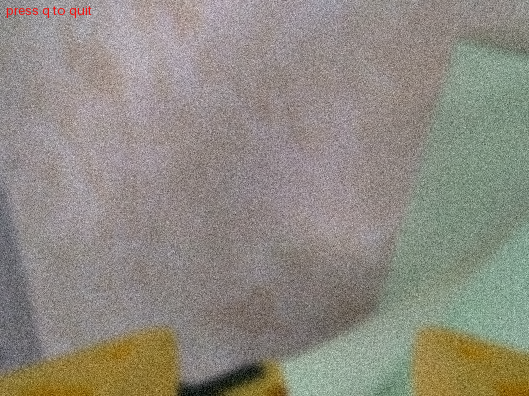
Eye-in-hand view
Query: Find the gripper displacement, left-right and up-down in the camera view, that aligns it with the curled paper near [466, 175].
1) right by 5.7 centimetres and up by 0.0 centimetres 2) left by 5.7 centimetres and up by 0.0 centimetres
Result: 1) right by 5.7 centimetres and up by 0.0 centimetres
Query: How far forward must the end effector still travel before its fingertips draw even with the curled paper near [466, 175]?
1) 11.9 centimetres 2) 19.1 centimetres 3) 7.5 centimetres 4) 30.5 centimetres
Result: 3) 7.5 centimetres
